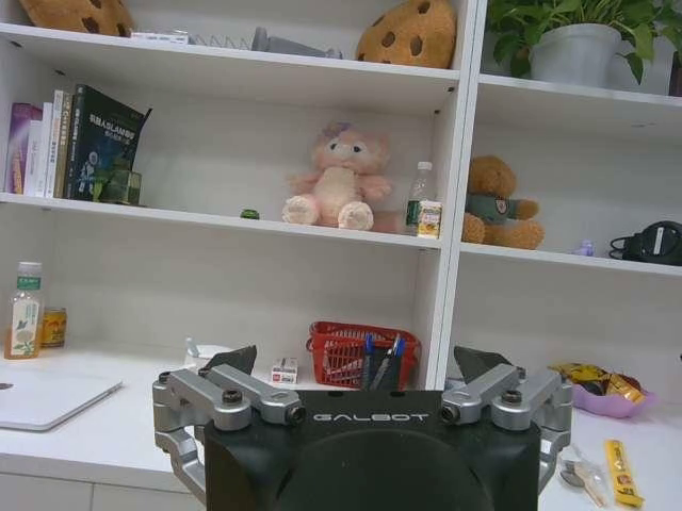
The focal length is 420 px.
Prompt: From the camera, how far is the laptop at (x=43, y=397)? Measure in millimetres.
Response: 677 millimetres

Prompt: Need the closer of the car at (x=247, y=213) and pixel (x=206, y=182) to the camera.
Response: the car at (x=247, y=213)

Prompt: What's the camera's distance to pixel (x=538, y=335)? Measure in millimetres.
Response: 1093 millimetres

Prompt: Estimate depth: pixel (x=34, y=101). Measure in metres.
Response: 0.976 metres

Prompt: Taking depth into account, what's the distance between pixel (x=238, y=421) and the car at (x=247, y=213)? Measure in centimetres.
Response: 79.9 centimetres

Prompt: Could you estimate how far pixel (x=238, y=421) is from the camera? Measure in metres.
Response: 0.123 metres

